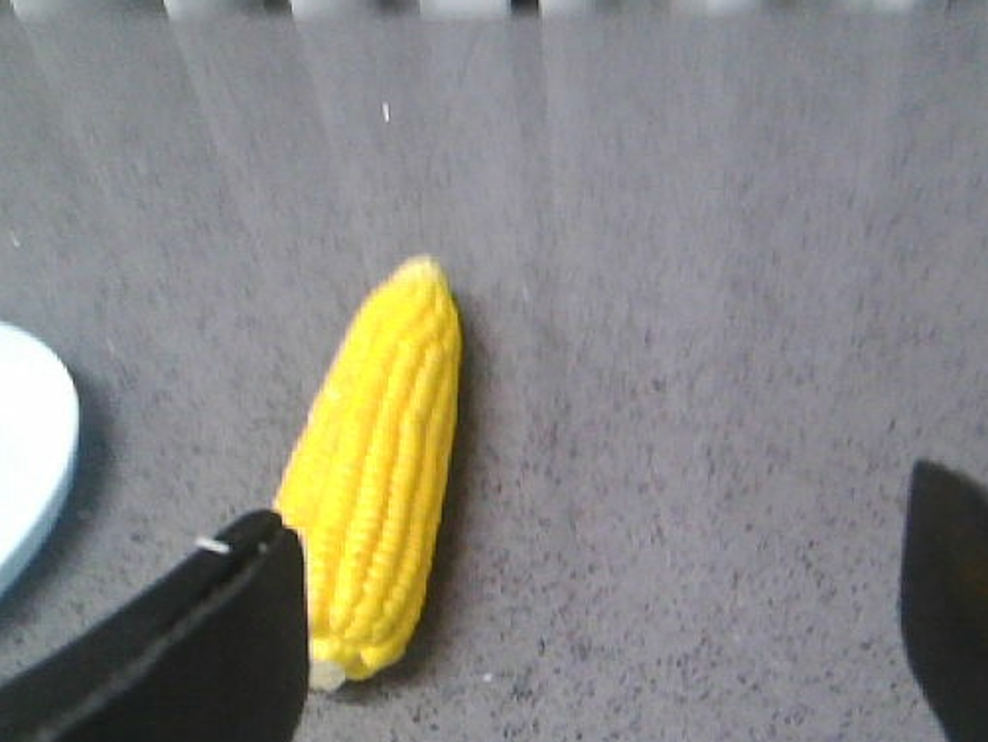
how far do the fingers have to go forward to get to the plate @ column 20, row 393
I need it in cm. Approx. 23.9 centimetres.
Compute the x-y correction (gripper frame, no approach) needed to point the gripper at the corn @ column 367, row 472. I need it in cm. The in-plane displacement from the gripper axis to the corn @ column 367, row 472 amounts to 7.3 centimetres left and 8.1 centimetres down.
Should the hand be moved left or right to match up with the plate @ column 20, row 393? Left.
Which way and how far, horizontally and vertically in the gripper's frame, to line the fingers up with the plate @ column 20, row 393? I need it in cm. It's 22.2 centimetres left and 9.1 centimetres down in the gripper's frame.
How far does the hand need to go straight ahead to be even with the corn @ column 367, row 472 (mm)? Looks like 163 millimetres.
